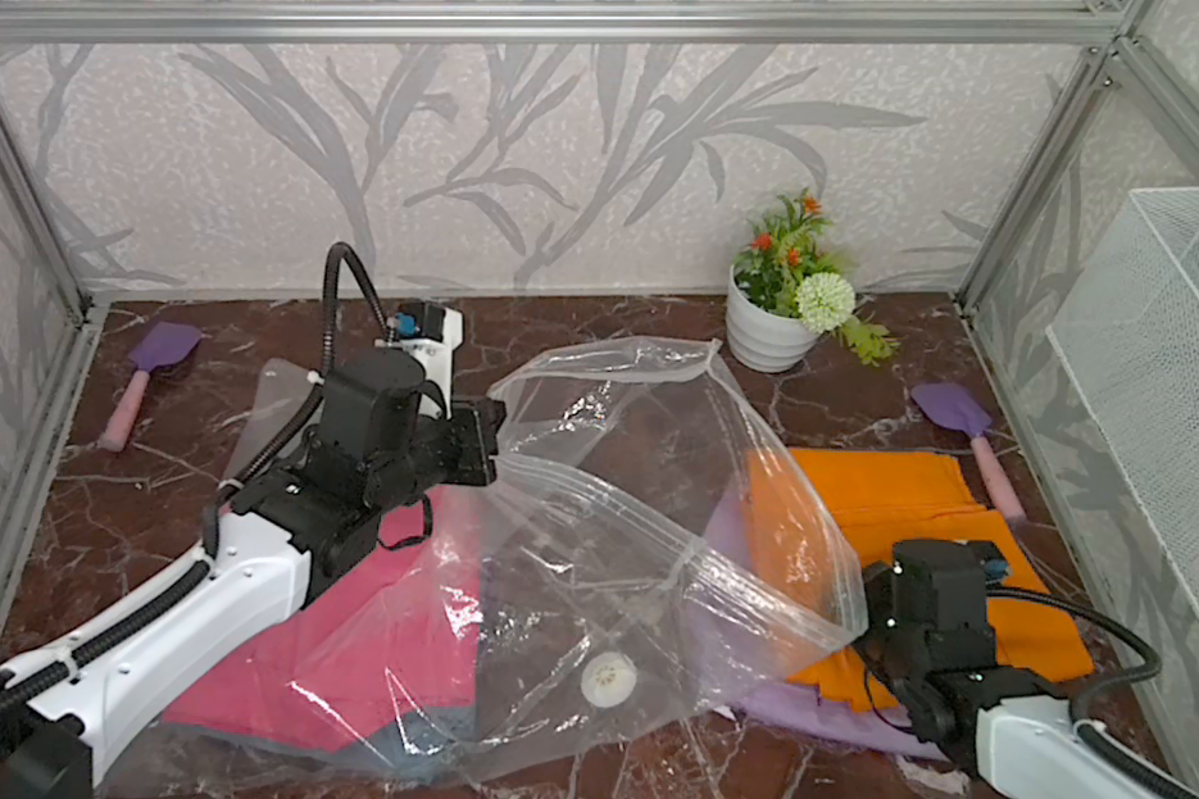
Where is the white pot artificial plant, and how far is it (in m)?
(786, 290), 1.039 m
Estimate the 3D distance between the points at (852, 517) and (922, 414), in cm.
21.5
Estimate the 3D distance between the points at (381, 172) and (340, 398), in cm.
57.5
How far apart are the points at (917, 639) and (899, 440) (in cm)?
44.2
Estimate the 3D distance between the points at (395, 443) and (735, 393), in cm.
33.5
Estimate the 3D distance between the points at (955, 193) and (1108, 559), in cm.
45.6
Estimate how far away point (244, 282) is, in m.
1.26
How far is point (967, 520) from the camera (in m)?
0.96
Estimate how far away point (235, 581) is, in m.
0.54
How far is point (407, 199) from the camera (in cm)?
116.7
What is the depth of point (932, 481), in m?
1.02
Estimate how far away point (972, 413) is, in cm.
109.2
